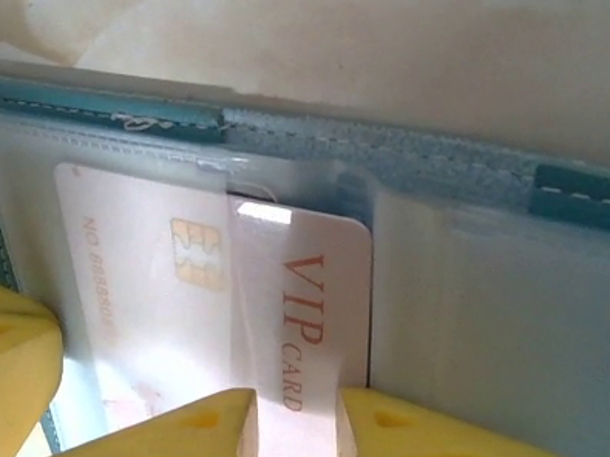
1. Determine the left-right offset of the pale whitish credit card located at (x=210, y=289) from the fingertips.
left 1.4 centimeters
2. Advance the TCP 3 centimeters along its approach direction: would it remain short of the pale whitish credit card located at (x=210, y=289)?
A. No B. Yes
A. No
